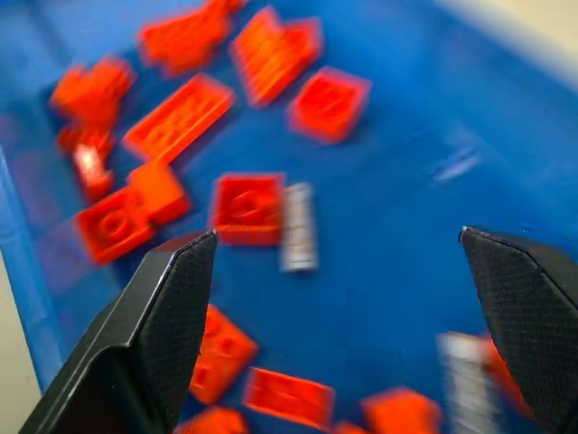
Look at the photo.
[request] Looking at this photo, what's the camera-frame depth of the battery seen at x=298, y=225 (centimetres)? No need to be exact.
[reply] 17 cm
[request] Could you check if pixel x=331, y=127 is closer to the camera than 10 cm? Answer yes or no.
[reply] no
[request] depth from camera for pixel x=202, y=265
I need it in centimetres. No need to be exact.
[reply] 9 cm
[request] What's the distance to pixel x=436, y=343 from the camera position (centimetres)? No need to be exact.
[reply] 14 cm
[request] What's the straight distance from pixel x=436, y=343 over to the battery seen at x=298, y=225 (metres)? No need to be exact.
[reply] 0.08 m
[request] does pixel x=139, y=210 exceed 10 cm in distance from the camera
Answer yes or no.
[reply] yes
